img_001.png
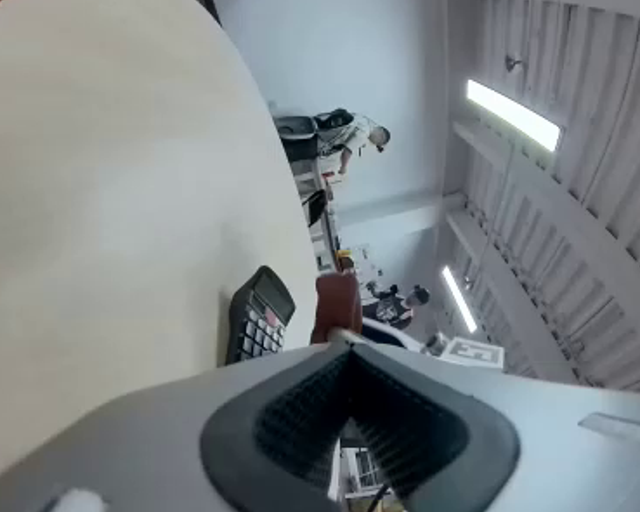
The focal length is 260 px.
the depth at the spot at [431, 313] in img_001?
17.5 feet
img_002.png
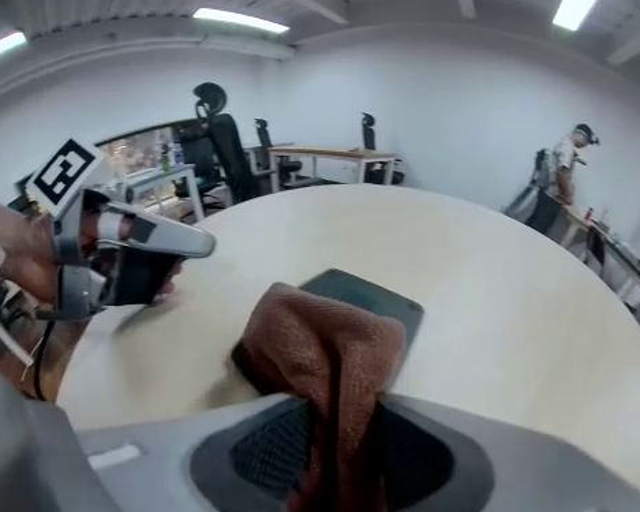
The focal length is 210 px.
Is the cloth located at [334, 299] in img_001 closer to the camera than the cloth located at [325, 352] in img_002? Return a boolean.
false
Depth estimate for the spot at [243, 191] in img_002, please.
3.7 feet
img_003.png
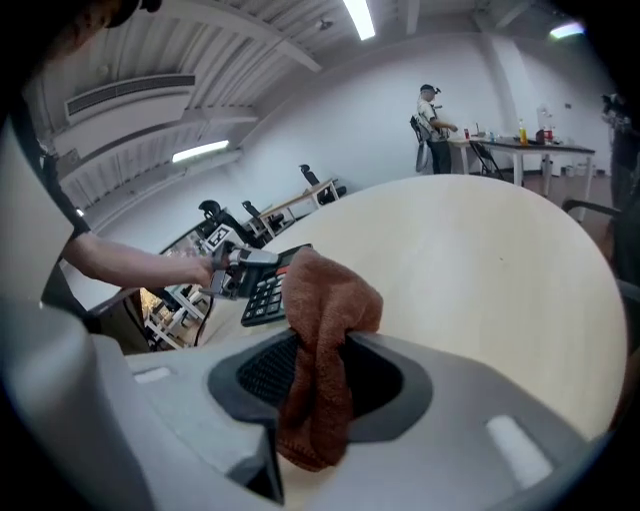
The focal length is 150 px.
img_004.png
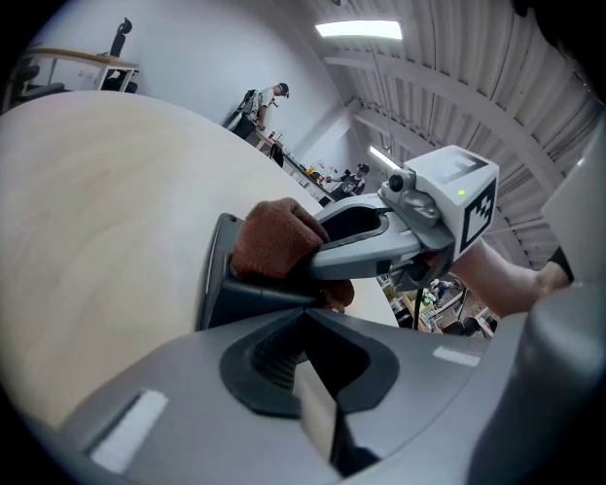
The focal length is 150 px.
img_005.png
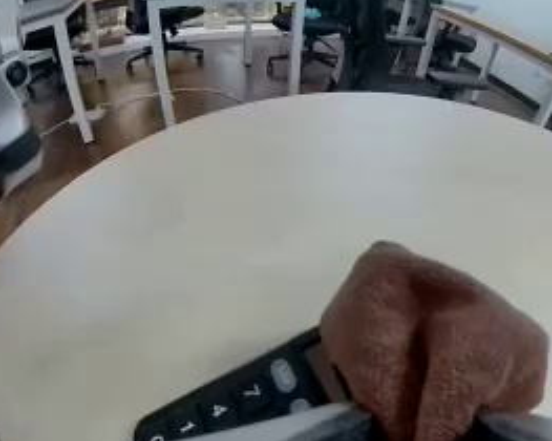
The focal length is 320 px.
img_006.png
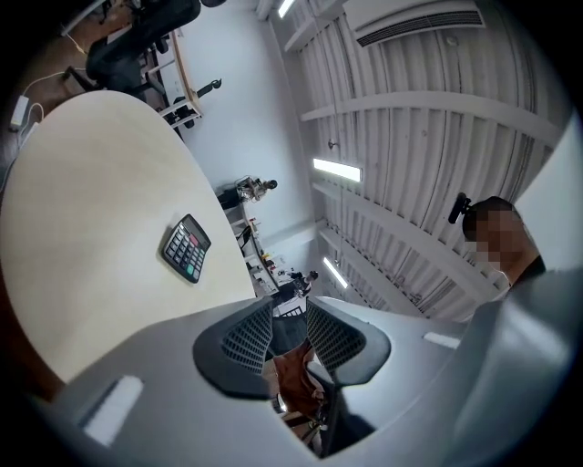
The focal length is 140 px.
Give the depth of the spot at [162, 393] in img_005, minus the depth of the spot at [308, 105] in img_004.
-7.6 feet
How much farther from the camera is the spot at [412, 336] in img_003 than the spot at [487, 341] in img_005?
0.3 feet
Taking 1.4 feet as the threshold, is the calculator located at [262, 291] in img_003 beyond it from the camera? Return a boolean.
false
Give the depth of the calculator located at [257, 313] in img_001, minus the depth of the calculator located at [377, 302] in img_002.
0.4 feet
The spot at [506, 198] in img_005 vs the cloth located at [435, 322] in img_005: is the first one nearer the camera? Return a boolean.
false
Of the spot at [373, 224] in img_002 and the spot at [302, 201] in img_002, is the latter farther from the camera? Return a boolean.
true
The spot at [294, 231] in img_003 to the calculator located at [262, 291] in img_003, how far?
1.5 feet
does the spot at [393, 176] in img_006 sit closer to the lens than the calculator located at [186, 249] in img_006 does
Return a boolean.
false
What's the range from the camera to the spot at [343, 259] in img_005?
0.7 feet
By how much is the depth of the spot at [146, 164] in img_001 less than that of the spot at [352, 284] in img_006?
14.4 feet
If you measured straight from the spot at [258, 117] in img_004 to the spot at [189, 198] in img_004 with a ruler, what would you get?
8.4 feet
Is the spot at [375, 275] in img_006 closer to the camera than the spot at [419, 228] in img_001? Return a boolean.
true
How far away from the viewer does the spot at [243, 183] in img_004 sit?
0.8 feet
